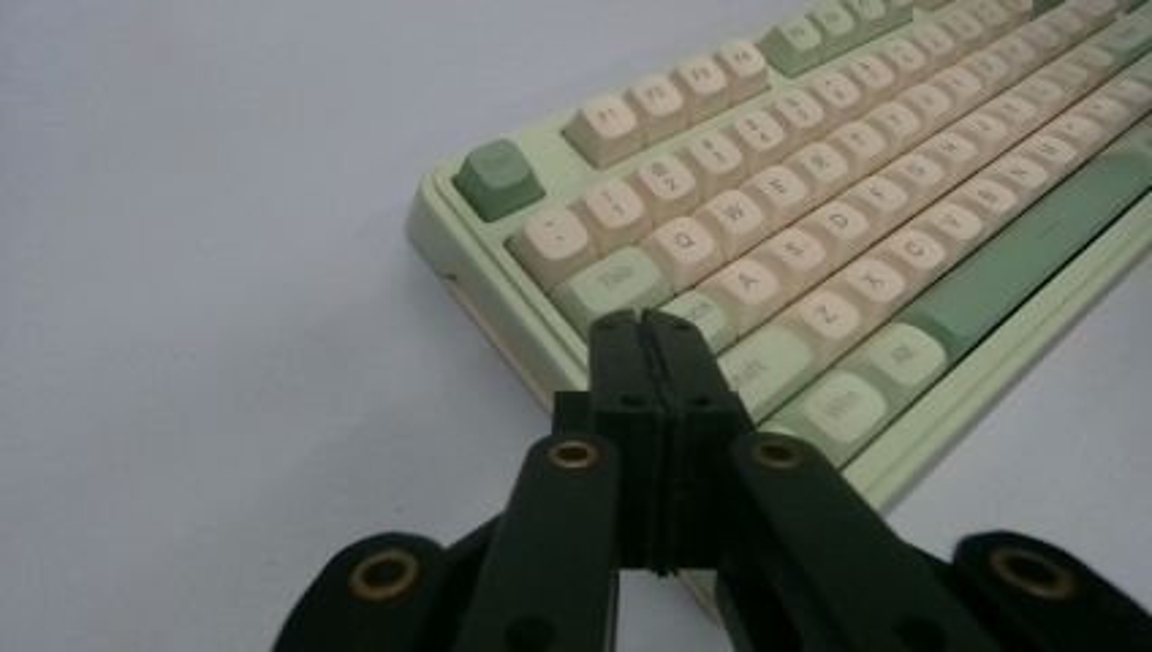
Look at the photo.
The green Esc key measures 1.8 cm across.
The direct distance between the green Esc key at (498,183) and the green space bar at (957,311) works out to 12.3 cm.
